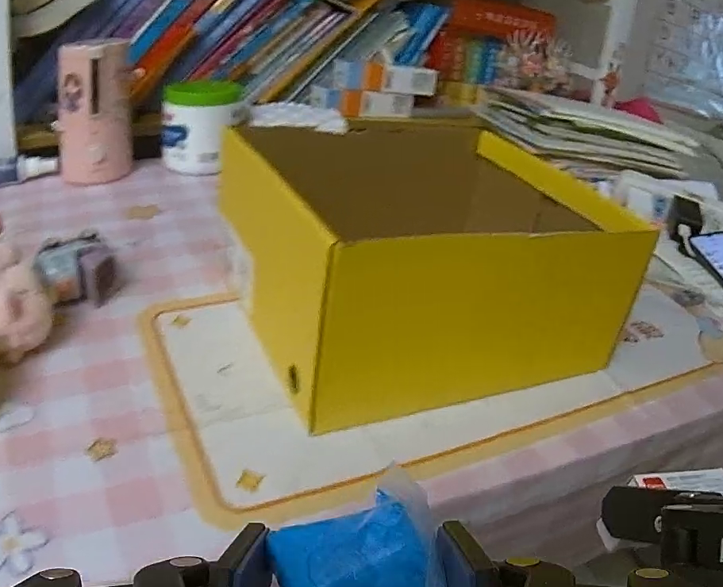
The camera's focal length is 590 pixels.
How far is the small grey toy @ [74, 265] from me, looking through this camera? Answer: Approximately 40.6 cm.
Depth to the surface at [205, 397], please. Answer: The depth is 35.0 cm.
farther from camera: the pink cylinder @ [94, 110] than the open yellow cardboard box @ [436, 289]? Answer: yes
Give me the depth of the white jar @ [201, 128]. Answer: I'd estimate 65.8 cm.
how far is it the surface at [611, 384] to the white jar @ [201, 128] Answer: Just about 51.4 cm.
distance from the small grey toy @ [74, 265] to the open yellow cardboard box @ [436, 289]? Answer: Approximately 26.7 cm.
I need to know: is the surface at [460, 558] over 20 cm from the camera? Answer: no
